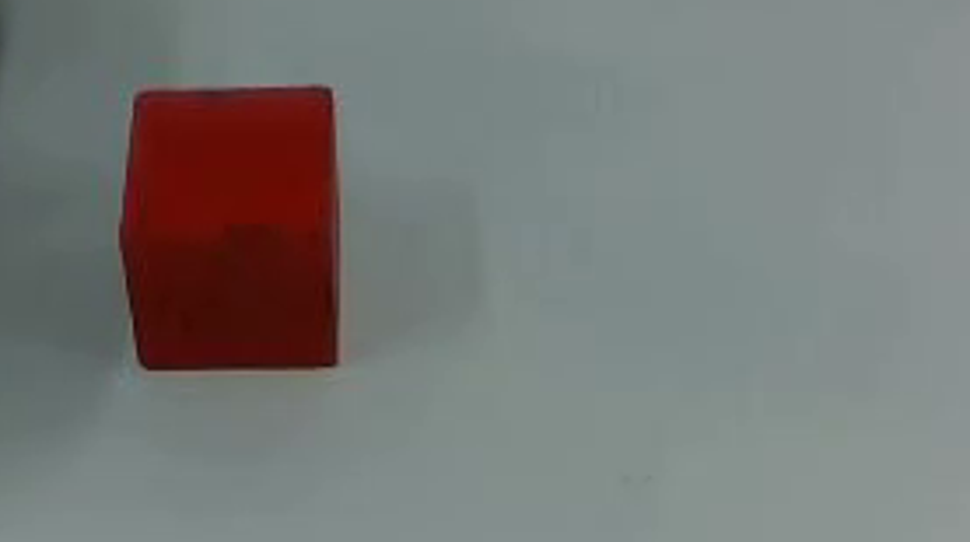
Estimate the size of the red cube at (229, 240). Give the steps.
Actual size ≈ 6.6 cm
Endpoints: (229, 92), (229, 368)
Size in the image = 368 − 92 = 276 px
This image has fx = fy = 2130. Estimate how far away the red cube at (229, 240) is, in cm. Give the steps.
Distance = focal length × actual size ÷ size in the image = 2130 × 6.6 ÷ 276 = 50.9 cm
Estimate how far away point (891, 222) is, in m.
0.544
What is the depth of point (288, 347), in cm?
51.3
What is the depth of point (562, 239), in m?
0.543
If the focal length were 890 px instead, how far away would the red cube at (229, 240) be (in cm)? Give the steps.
Distance = focal length × actual size ÷ size in the image = 890 × 6.6 ÷ 276 = 21.3 cm
